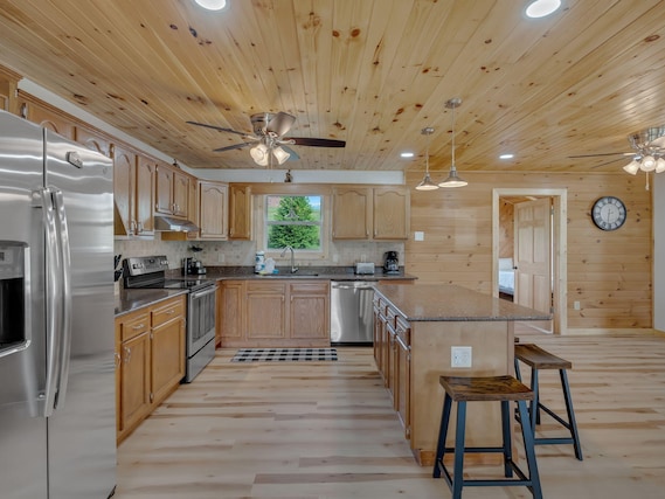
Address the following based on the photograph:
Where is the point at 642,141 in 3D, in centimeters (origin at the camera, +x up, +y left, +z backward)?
(107, -307, -344)

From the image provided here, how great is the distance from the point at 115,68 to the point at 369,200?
3.26 metres

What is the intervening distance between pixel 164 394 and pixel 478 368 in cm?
245

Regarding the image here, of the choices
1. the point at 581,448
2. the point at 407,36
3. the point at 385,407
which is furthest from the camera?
the point at 385,407

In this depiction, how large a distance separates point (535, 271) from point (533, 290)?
31 cm

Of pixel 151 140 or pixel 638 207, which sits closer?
pixel 151 140

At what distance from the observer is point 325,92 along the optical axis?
2.56 m

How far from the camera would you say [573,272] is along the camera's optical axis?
16.7ft

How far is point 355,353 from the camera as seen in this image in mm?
4262

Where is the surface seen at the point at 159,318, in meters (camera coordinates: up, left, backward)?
(-0.54, 1.36, -2.78)

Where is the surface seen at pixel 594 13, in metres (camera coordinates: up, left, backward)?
(1.14, -1.26, -1.67)

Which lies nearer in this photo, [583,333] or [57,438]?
[57,438]

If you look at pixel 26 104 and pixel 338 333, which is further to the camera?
pixel 338 333

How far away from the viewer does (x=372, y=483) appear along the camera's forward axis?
1965 millimetres

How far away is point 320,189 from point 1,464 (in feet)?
13.6

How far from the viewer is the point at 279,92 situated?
257 centimetres

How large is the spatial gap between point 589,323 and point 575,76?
4142mm

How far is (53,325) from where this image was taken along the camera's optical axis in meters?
1.31

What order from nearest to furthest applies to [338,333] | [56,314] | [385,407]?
[56,314], [385,407], [338,333]

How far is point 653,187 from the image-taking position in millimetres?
5014

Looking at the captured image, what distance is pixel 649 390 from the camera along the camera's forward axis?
3.16 m

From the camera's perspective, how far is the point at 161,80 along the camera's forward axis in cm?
237

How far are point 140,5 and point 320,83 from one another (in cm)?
112
